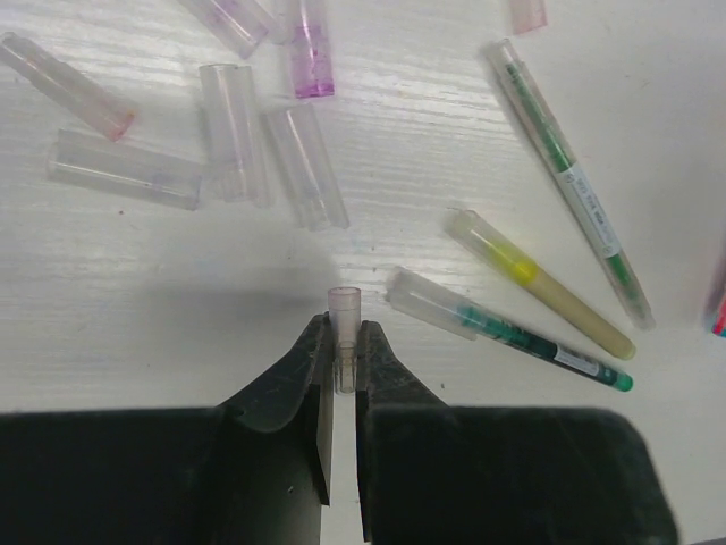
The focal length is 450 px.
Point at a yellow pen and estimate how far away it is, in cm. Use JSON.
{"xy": [539, 284], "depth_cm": 18.3}
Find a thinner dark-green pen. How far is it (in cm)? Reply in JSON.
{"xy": [522, 340], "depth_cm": 19.0}
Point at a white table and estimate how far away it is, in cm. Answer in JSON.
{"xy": [136, 295], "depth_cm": 14.5}
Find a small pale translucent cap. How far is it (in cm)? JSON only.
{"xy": [344, 304], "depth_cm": 14.8}
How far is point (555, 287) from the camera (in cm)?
18.8
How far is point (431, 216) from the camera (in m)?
0.166
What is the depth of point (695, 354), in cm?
23.8
